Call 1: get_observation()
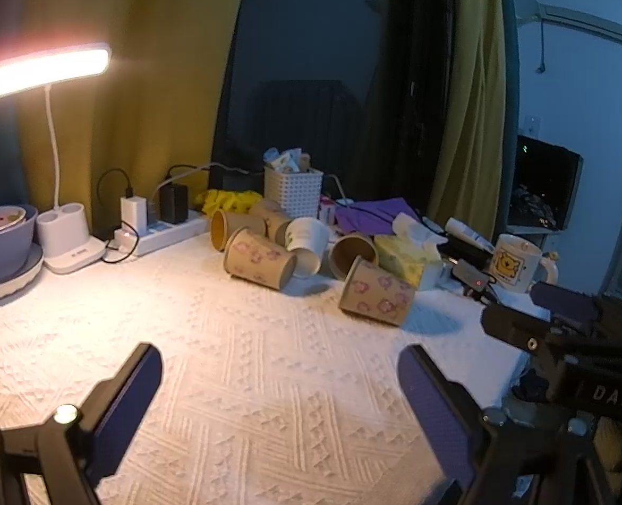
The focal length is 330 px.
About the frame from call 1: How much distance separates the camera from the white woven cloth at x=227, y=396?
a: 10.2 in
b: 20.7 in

a

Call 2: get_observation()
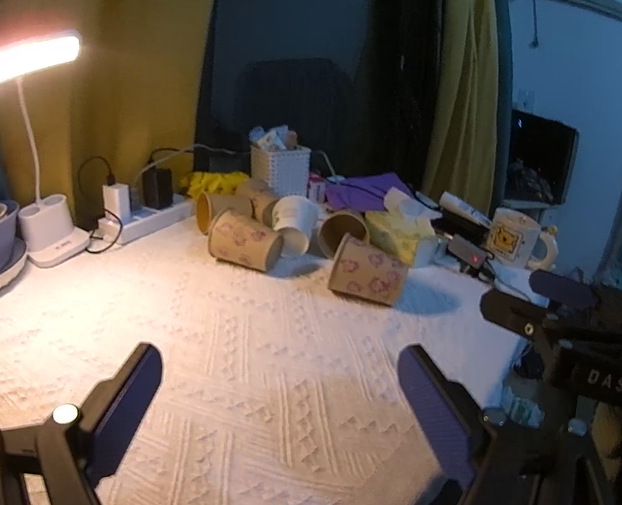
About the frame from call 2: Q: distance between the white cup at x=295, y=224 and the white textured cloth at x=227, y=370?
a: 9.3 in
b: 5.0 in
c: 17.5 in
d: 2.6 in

a

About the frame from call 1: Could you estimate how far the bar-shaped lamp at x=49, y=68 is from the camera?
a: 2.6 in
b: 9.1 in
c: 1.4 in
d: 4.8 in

b

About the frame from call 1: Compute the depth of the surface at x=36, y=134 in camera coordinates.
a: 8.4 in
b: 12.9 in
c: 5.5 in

b

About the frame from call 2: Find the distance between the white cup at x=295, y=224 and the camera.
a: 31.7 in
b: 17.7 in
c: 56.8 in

b

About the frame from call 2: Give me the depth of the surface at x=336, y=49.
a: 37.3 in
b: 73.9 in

a

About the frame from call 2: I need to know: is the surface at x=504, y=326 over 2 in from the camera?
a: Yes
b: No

a

